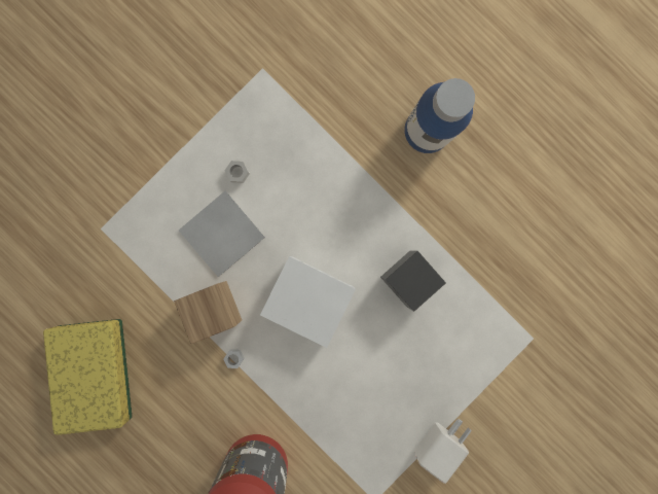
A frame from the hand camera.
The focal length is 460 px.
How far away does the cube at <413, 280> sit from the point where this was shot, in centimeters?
41
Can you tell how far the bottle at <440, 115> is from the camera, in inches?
14
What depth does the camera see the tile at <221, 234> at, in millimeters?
442
